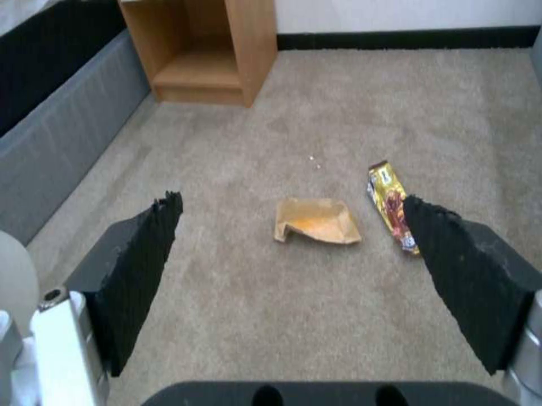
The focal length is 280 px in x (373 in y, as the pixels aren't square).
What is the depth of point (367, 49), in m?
1.013
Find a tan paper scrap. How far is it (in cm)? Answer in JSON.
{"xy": [316, 220], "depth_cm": 56.6}
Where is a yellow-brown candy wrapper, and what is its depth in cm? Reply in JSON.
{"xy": [390, 203], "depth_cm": 60.3}
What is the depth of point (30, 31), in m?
0.740
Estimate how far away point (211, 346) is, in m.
0.516
